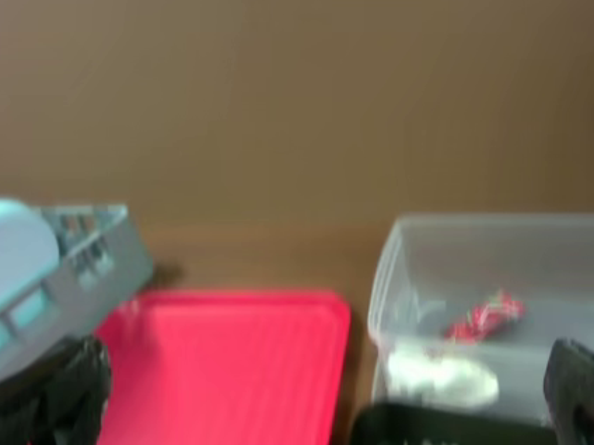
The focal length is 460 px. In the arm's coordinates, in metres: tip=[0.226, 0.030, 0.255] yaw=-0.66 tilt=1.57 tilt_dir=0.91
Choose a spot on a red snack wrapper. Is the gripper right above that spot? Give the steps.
Red snack wrapper: pixel (502, 311)
Going straight down, the gripper lands: below the picture
Offset right in the picture ~ 0.139 m
Offset up in the picture ~ 0.292 m
Picture right, in the arm's axes = (cos(yaw), sin(yaw)) = (cos(-0.66), sin(-0.66)) = (0.790, -0.613)
Picture up, in the arm's axes = (-sin(yaw), cos(yaw)) = (0.613, 0.790)
Move = offset right * picture right + offset up * picture up = 0.139 * (0.790, -0.613) + 0.292 * (0.613, 0.790) = (0.289, 0.145) m
New position = tip + move = (0.226, 0.030) + (0.289, 0.145) = (0.515, 0.175) m
Length of the move = sqrt(0.289**2 + 0.145**2) = 0.323 m
Lined up (within 0.02 m)? 0.323 >= 0.02, so no
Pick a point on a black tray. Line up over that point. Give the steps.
Black tray: pixel (392, 424)
Going straight down, the gripper lands: below the picture
Offset right in the picture ~ 0.016 m
Offset up in the picture ~ 0.176 m
Picture right, in the arm's axes = (cos(yaw), sin(yaw)) = (cos(-0.66), sin(-0.66)) = (0.790, -0.613)
Picture up, in the arm's axes = (-sin(yaw), cos(yaw)) = (0.613, 0.790)
Move = offset right * picture right + offset up * picture up = 0.016 * (0.790, -0.613) + 0.176 * (0.613, 0.790) = (0.121, 0.129) m
New position = tip + move = (0.226, 0.030) + (0.121, 0.129) = (0.347, 0.159) m
Length of the move = sqrt(0.121**2 + 0.129**2) = 0.177 m
Already lined up (within 0.02 m)? 0.177 >= 0.02, so no
